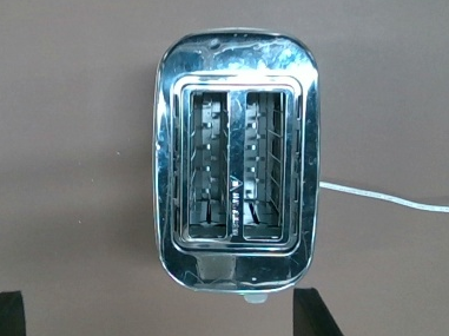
What does the toaster measure across? Report lengths in cm. Answer in a sentence. The toaster is approximately 15.1 cm in width.
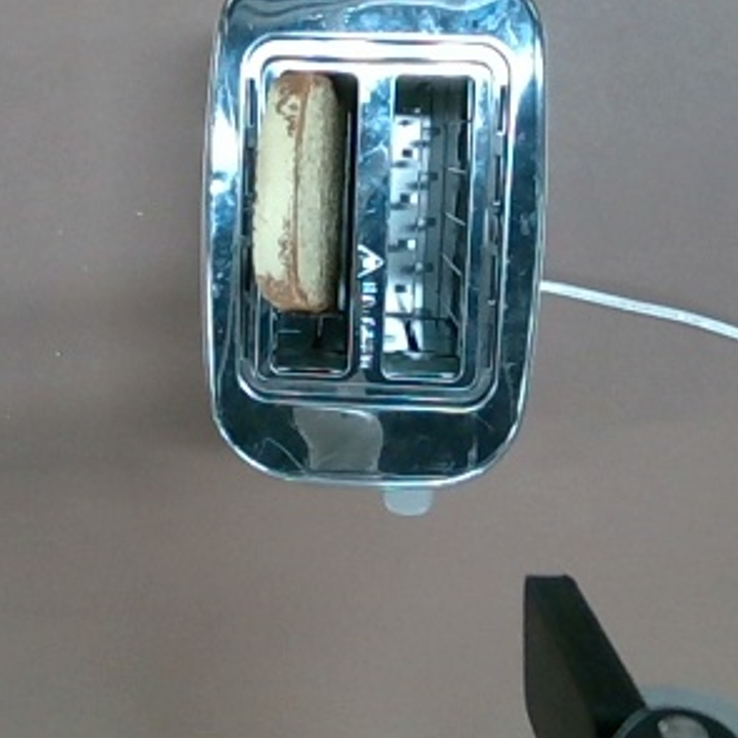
What does the toast measure across? Report lengths in cm. Answer in a sentence. The toast is approximately 4.0 cm in width.
